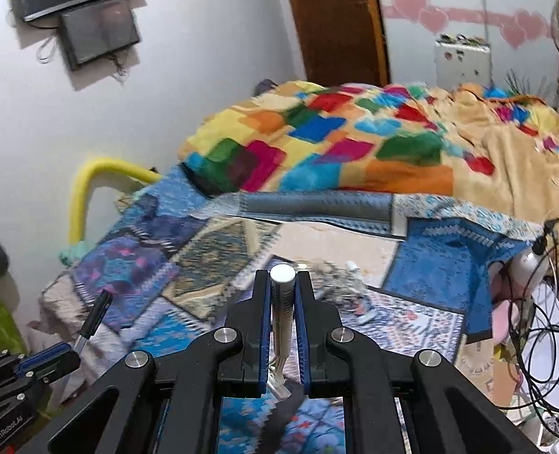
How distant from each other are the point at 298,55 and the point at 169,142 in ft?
5.795

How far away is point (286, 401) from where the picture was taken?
0.931 feet

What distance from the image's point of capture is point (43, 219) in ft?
2.832

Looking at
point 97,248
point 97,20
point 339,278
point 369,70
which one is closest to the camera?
point 339,278

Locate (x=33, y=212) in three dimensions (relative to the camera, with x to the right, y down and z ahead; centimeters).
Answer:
(-98.3, -4.1, 81.4)

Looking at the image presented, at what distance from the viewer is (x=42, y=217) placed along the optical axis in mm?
855

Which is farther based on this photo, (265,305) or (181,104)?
(181,104)

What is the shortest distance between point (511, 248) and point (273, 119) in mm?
703

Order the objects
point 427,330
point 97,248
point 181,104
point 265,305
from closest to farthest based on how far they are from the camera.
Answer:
point 265,305 < point 427,330 < point 97,248 < point 181,104

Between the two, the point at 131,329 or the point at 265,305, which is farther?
the point at 131,329

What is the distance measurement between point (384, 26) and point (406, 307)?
1892 mm

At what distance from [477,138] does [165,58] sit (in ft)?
4.858

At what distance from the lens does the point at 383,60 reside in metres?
1.622

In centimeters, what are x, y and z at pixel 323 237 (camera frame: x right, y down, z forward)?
(7.3, 1.7, 46.7)

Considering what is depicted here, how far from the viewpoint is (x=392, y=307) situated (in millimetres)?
343

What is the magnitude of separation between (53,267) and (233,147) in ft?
3.106

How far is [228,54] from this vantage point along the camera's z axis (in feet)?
5.460

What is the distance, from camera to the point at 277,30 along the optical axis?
2131 millimetres

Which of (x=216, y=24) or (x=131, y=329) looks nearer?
(x=131, y=329)

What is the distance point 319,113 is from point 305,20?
201.6 cm

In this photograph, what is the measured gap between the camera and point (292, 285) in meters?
0.105

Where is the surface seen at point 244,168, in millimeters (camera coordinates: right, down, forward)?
(-91, -153, 729)

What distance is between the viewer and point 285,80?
2382mm
